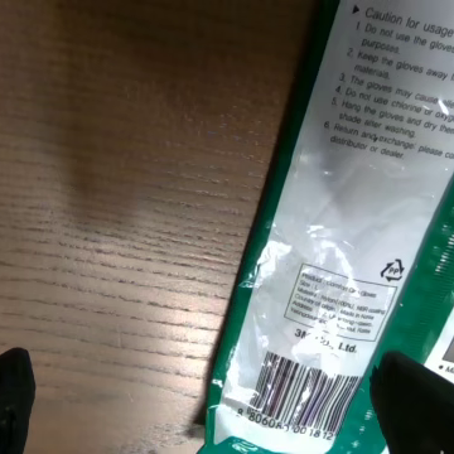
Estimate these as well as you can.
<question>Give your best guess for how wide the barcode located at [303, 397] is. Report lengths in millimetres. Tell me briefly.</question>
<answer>To fit around the barcode located at [303, 397], the fingers should spread 36 mm.</answer>
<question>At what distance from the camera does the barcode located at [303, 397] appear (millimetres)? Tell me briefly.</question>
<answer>Along the camera's viewing axis, the barcode located at [303, 397] is 158 mm out.</answer>
